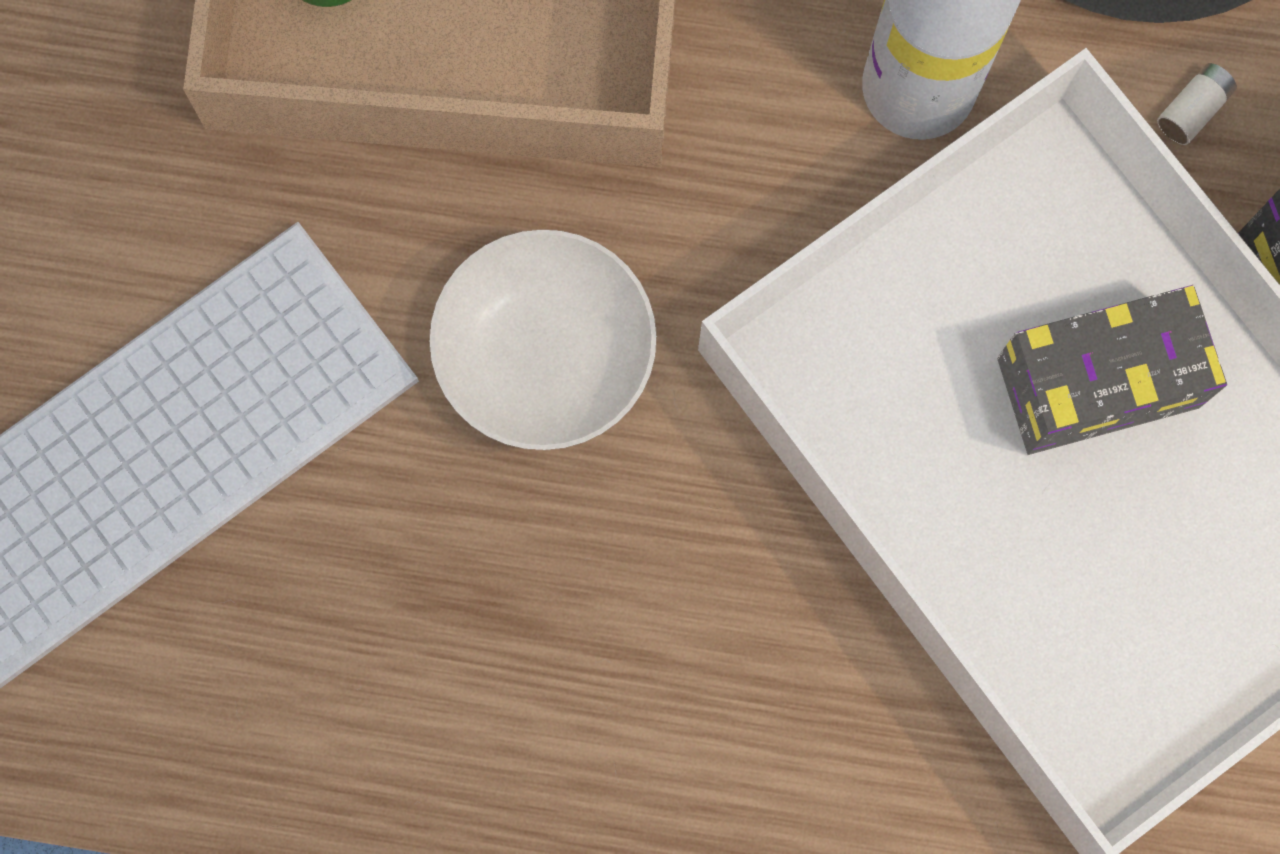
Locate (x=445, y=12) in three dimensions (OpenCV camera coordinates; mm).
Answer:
(-129, -275, 1481)

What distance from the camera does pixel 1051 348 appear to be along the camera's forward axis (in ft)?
4.481

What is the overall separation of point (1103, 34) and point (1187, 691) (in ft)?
1.431

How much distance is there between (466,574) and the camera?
55.46 inches

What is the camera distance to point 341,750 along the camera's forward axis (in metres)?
1.386

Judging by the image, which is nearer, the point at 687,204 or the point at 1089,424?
the point at 1089,424

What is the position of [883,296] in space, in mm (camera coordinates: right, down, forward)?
(157, -84, 1444)

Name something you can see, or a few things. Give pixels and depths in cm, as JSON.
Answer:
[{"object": "bowl", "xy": [543, 339], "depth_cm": 143.6}, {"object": "battery", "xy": [1197, 103], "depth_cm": 144.8}]

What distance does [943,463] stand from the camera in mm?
1422

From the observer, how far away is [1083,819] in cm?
130.7

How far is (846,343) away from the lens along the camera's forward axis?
1.438 m

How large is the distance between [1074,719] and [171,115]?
0.699m

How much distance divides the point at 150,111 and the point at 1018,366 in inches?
23.12

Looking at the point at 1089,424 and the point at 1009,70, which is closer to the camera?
the point at 1089,424

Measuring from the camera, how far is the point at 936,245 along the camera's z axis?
4.761 feet

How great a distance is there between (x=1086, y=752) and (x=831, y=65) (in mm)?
475

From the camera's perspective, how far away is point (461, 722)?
4.561 feet
